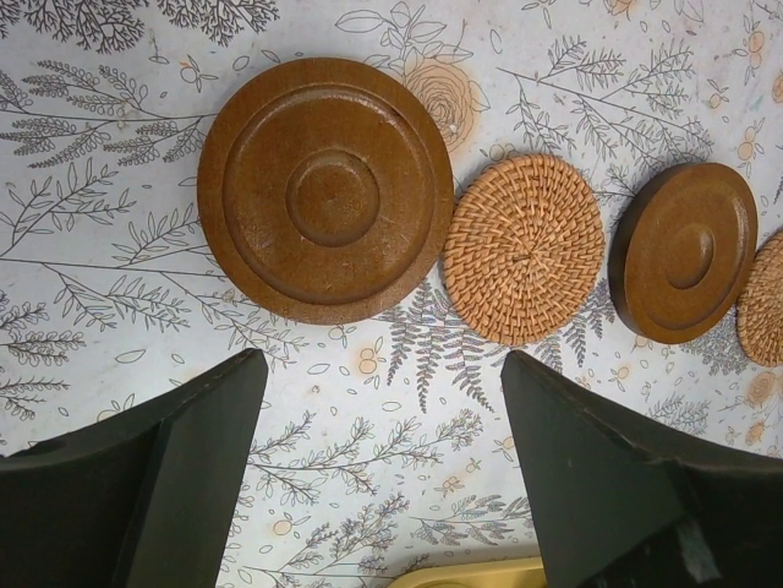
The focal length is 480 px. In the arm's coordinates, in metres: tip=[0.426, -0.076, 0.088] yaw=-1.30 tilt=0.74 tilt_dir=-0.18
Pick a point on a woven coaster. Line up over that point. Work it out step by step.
Woven coaster: at (523, 256)
Going straight down, the gripper lands at: (329, 311)
Gap right in the picture ≈ 0.102 m
Gap up in the picture ≈ 0.019 m
Picture right, in the arm's axes = (cos(yaw), sin(yaw)) = (cos(-1.30), sin(-1.30)) = (0.267, -0.964)
Picture up, in the arm's axes = (-sin(yaw), cos(yaw)) = (0.964, 0.267)
Move = gap right × picture right + gap up × picture up = 0.102 × (0.267, -0.964) + 0.019 × (0.964, 0.267) = (0.046, -0.093) m
Goal = tip + move = (0.426, -0.076) + (0.046, -0.093) = (0.472, -0.169) m
Distance to move = √(0.046² + (-0.093)²) = 0.104 m
Already lined up (within 0.02 m)? 0.104 ≥ 0.02, so no
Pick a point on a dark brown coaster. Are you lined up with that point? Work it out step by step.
Dark brown coaster: at (327, 192)
Going straight down, the gripper lands at: (329, 311)
Gap right in the picture ≈ 0.002 m
Gap up in the picture ≈ 0.050 m
Picture right, in the arm's axes = (cos(yaw), sin(yaw)) = (cos(-1.30), sin(-1.30)) = (0.267, -0.964)
Picture up, in the arm's axes = (-sin(yaw), cos(yaw)) = (0.964, 0.267)
Move = gap right × picture right + gap up × picture up = 0.002 × (0.267, -0.964) + 0.050 × (0.964, 0.267) = (0.049, 0.011) m
Goal = tip + move = (0.426, -0.076) + (0.049, 0.011) = (0.475, -0.065) m
Distance to move = √(0.049² + 0.011²) = 0.050 m
Lined up (within 0.02 m)? 0.050 ≥ 0.02, so no
